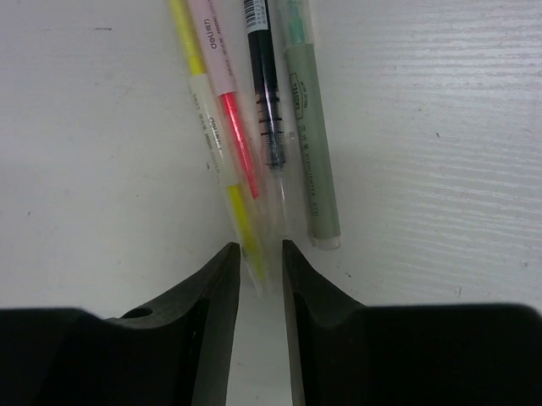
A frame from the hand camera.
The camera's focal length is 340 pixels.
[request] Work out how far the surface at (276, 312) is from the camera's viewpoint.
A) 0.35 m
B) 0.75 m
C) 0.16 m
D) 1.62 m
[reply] C)
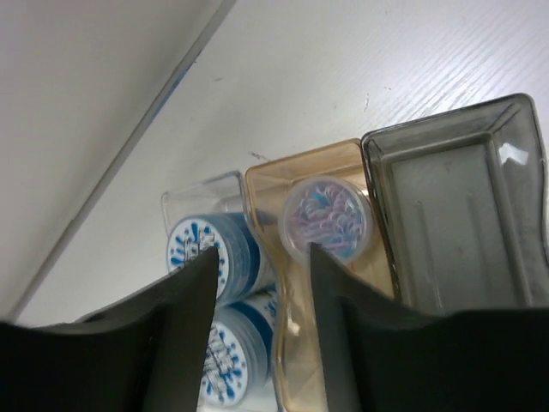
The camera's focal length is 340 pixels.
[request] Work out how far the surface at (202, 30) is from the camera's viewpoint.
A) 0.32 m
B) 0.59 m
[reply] A)
